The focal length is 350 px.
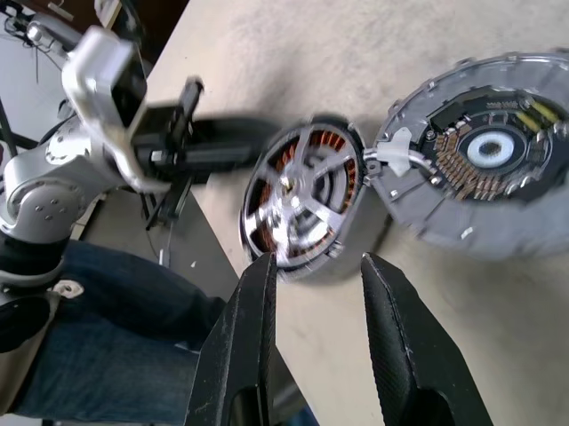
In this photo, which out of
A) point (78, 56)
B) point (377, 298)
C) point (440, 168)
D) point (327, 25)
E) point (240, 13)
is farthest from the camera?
point (240, 13)

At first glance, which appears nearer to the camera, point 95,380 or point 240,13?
point 240,13

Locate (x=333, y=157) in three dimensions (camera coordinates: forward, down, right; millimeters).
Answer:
(171, -26, 26)

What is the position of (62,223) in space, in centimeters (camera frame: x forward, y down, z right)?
(28.2, 0.9, -17.6)

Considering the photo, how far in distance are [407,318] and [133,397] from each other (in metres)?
0.652

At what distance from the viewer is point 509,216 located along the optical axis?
11.2cm

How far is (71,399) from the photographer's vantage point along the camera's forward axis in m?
0.538

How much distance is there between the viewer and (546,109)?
0.377ft

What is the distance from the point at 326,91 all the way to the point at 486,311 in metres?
0.172

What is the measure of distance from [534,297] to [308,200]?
0.320 feet

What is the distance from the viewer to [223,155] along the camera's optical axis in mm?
227

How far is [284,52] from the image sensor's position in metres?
0.303

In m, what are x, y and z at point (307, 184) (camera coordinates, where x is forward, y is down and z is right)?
(0.177, -0.014, 0.014)

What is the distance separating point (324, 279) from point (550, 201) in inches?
3.98

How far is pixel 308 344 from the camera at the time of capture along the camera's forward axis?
17.6 centimetres

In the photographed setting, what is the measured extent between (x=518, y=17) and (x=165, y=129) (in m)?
0.197

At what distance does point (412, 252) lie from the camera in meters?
0.152

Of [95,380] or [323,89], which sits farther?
[95,380]

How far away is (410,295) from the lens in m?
0.079

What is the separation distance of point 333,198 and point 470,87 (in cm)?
7.1

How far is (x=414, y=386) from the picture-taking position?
0.060 meters

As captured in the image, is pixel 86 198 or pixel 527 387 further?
pixel 86 198

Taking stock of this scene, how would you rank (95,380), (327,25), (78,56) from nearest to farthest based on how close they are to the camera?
(78,56), (327,25), (95,380)
